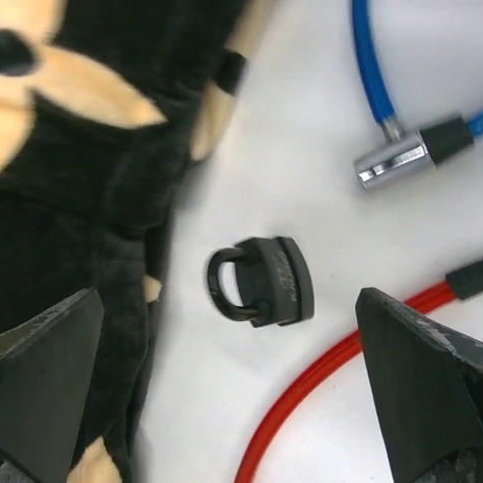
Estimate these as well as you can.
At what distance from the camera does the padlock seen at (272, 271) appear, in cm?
about 25.6cm

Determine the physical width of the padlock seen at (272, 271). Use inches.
about 2.0in

